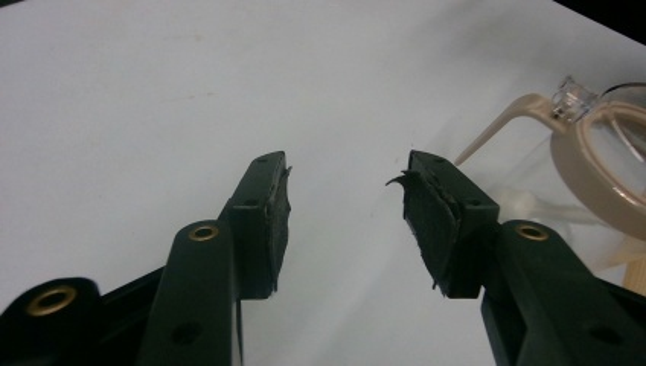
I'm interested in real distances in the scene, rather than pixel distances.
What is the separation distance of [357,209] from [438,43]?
0.762ft

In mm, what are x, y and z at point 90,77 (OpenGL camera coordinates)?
(-174, 79, -246)

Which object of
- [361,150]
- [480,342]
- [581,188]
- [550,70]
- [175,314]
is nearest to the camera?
[175,314]

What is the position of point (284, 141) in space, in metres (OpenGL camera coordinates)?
(-0.028, 0.031, -0.247)

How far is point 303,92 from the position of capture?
27.9 centimetres

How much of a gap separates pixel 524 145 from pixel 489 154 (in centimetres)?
4.3

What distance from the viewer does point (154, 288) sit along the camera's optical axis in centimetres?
6.9

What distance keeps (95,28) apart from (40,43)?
41 mm

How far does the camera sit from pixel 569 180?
0.160 meters

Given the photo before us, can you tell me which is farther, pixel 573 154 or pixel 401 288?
pixel 401 288

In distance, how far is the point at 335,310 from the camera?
0.615 feet

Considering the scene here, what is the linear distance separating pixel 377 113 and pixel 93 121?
0.213m

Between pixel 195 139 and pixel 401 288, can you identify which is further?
pixel 195 139

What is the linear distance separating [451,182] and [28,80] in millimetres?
294

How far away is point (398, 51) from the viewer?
33.4 centimetres

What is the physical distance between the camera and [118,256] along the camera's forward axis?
0.594 feet

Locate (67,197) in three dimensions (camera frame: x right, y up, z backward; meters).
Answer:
(-0.150, -0.009, -0.194)

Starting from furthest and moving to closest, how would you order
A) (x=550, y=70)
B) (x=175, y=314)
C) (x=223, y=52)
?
(x=550, y=70) > (x=223, y=52) > (x=175, y=314)

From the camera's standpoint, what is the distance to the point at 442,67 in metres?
0.332

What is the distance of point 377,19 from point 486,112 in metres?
0.154

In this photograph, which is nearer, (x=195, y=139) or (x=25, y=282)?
(x=25, y=282)

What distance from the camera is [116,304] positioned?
65 mm

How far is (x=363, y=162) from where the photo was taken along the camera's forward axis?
25.0cm
